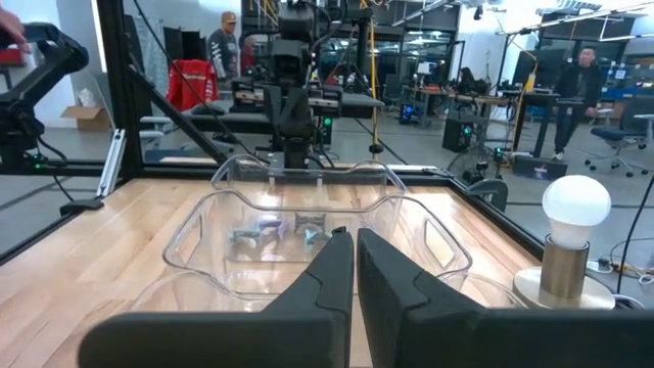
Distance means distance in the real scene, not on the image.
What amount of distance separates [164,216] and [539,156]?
391.9cm

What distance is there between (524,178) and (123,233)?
3708mm

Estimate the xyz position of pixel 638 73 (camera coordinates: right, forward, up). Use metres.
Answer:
(3.999, 4.197, 1.443)

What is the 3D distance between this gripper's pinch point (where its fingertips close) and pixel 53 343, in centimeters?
34.7

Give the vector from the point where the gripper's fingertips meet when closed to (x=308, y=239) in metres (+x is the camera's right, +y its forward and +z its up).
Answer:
(-0.036, 0.366, -0.059)

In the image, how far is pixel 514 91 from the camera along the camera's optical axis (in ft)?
11.450

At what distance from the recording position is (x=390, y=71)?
4729mm

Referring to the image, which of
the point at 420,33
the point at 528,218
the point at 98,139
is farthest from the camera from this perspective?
the point at 420,33

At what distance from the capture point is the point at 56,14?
11.309ft

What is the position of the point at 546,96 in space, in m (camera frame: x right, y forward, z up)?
(2.280, 3.387, 0.923)

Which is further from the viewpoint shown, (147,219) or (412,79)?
(412,79)

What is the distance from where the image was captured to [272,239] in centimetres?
48.6

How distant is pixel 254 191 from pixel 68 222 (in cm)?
31.1

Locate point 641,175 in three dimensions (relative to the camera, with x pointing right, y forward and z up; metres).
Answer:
(3.457, 3.587, 0.117)

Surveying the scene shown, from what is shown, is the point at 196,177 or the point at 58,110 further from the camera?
the point at 58,110

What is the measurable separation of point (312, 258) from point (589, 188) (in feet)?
1.091

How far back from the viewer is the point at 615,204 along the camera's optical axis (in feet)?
9.241

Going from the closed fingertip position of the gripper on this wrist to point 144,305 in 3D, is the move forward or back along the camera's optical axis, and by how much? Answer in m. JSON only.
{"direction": "forward", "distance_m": 0.244}

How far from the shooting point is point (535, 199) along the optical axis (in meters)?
2.806

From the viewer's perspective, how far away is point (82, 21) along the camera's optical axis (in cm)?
350.3

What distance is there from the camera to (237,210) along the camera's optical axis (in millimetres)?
438

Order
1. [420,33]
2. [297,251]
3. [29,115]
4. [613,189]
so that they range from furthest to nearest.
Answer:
1. [420,33]
2. [613,189]
3. [29,115]
4. [297,251]

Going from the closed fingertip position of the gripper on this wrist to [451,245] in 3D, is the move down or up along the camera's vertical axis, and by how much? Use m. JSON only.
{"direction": "down", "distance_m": 0.039}

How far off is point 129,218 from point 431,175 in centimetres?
65.5

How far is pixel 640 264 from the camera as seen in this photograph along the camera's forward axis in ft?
6.663

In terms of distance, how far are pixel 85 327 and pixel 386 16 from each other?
501.9 cm

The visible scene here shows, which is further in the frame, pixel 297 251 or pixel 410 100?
pixel 410 100
